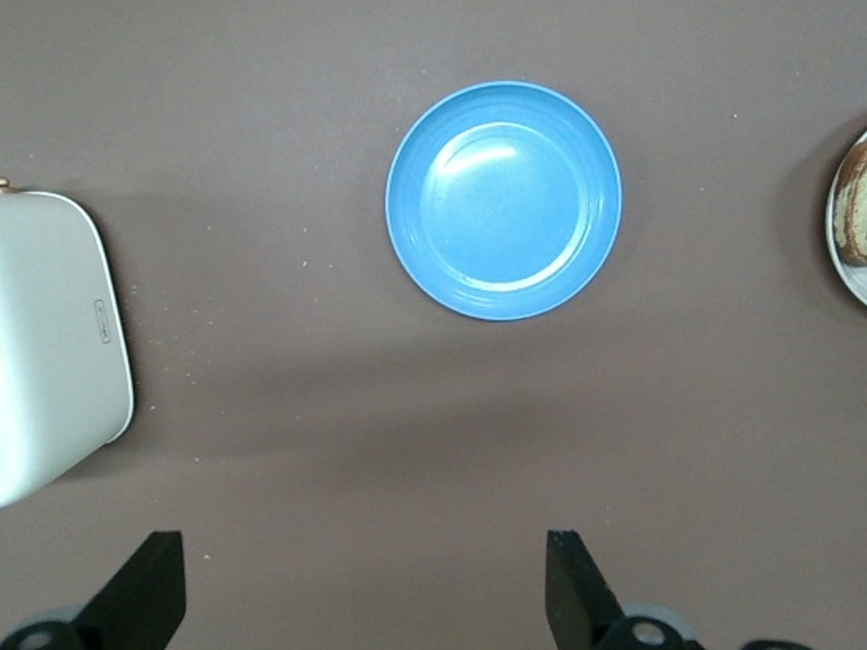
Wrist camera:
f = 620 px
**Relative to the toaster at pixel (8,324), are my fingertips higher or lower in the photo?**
lower

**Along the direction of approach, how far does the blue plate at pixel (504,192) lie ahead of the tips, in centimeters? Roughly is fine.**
38

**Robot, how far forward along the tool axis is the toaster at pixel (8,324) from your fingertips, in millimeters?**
244

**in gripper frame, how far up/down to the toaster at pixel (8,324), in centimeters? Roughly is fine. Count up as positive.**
3

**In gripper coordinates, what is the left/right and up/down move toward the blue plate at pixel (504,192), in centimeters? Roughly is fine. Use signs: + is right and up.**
9, 13

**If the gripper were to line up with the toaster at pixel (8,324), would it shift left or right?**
left

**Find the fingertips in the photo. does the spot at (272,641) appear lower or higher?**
lower

